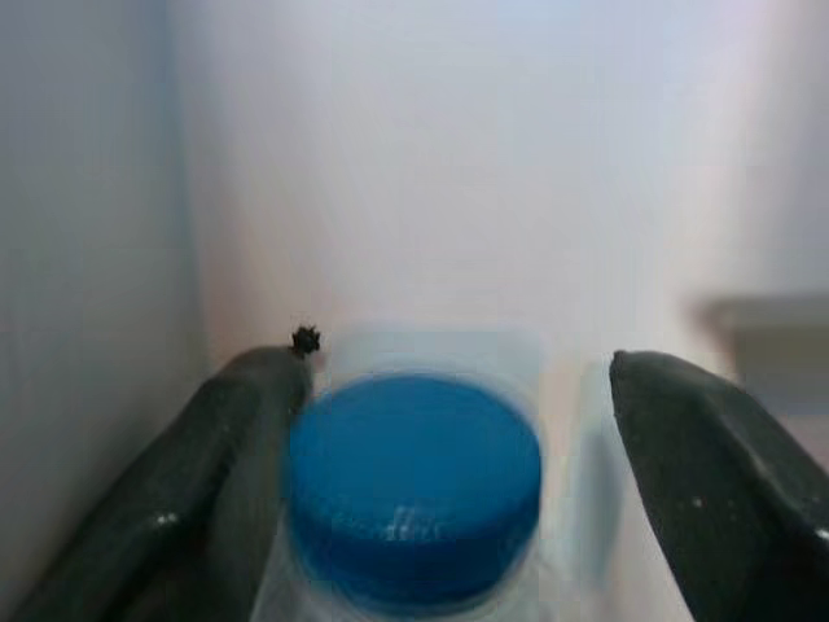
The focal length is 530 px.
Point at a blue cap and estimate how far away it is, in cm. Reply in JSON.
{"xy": [416, 469], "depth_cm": 6.4}
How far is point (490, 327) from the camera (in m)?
0.117
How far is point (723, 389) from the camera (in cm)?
6.4
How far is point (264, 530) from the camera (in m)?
0.068
